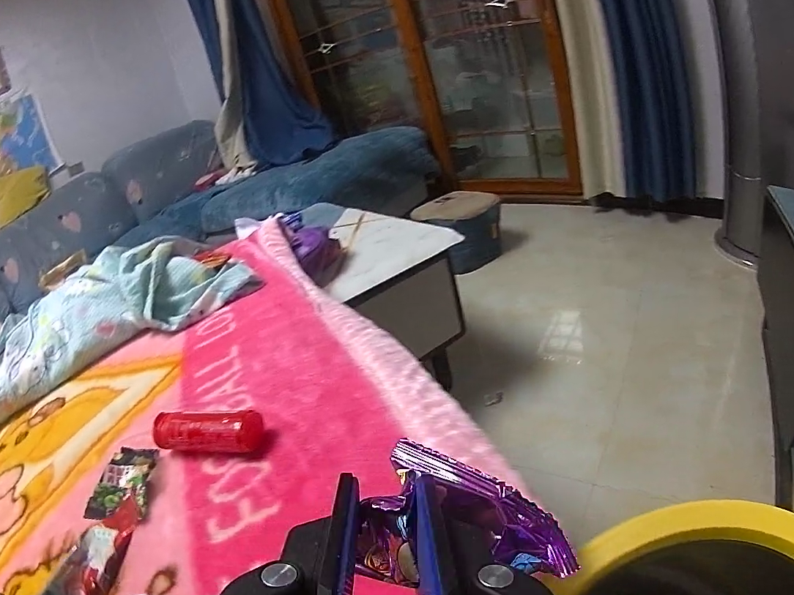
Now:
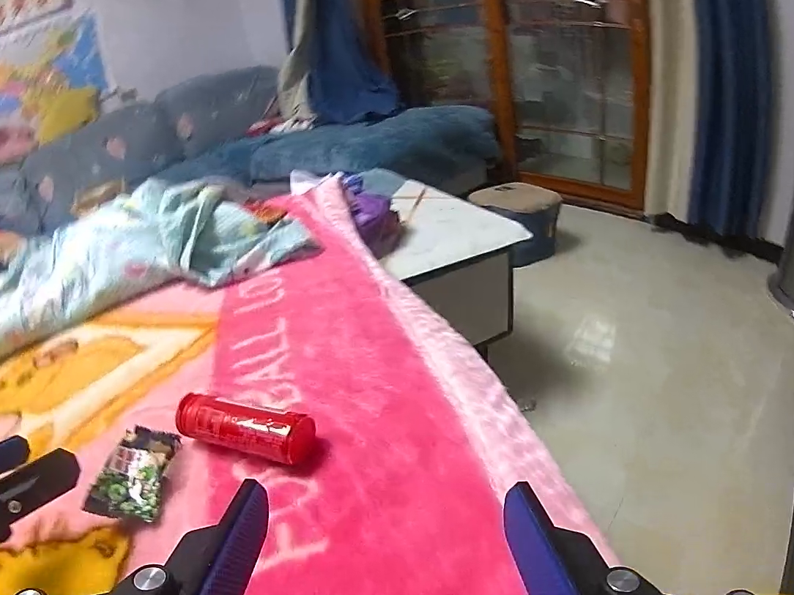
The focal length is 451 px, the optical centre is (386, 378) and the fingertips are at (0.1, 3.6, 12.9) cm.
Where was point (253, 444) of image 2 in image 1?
[215, 441]
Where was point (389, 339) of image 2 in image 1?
[322, 344]
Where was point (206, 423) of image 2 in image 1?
[177, 432]
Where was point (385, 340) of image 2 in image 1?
[319, 345]
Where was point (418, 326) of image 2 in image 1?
[346, 328]
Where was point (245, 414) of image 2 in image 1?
[206, 419]
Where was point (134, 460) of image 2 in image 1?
[123, 474]
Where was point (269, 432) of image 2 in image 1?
[226, 429]
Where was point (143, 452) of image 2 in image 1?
[130, 467]
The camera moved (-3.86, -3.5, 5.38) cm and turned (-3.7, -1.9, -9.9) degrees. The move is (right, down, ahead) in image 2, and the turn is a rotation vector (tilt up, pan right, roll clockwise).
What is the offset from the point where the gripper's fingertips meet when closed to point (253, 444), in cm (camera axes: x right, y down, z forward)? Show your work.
In image 1: (215, 441)
Lens distortion: small
Corrected for the turn = (215, 441) rotated by (3.7, 1.9, 9.9) degrees = (227, 383)
Disparity in y = 383 - 444 = -61 px
Pixels from centre = 383 - 378 = 5 px
Depth = (focal length × move down - pixels from centre × move ahead) / disparity = (451 × (-3.5) - 5 × 5.38) / (-61) = (-1578.5 - 26.9) / (-61) = -1605.4 / (-61) = 26.3 cm
Right of the camera ≈ -8.1 cm
Down from the camera ≈ 4.0 cm
Offset = (right, down, depth) - fingertips = (-8.1, 4.0, 26.3) - (0.1, 3.6, 12.9) = (-8.2, 0.4, 13.4) cm
Between the fingers? no
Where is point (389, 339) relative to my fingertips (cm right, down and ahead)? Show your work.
In image 1: (322, 344)
Lens distortion: small
Corrected for the turn = (322, 344) rotated by (3.7, 1.9, 9.9) degrees = (346, 306)
Disparity in x = 346 - 389 = -43 px
Pixels from centre = 346 - 386 = -40 px
Depth = (focal length × move right - pixels from centre × move ahead) / disparity = (451 × (-3.86) - (-40) × 5.38) / (-43) = (-1740.86 - (-215.2)) / (-43) = -1525.66 / (-43) = 35.5 cm
Right of the camera = (x - centre x) × depth / focal length = (389 - 386) × 35.5 / 451 = 0.2 cm
Down from the camera = (y - centre y) × depth / focal length = (339 - 378) × 35.5 / 451 = -3.1 cm
Offset = (right, down, depth) - fingertips = (0.2, -3.1, 35.5) - (0.1, 3.6, 12.9) = (0.1, -6.7, 22.6) cm
Between the fingers? no
